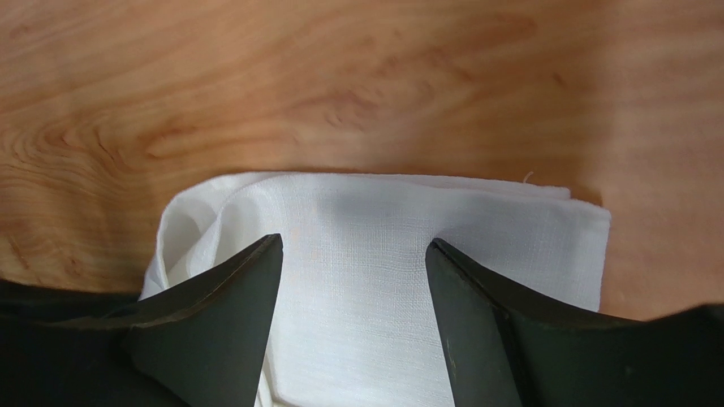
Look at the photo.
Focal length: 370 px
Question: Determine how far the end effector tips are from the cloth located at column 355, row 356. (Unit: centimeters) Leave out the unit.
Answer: 7.6

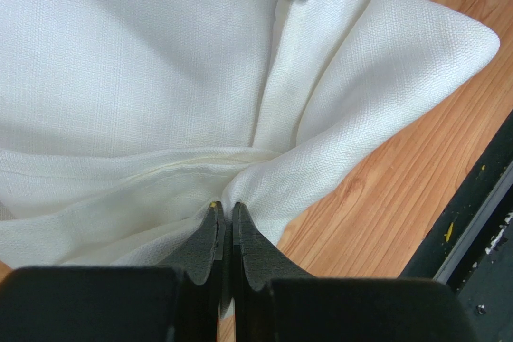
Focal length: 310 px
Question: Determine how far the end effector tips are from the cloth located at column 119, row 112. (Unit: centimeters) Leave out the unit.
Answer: 7.4

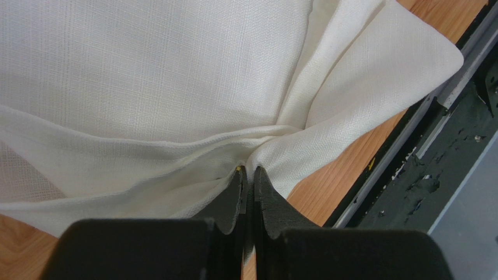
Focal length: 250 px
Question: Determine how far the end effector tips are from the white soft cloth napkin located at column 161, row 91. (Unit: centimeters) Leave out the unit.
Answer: 6.7

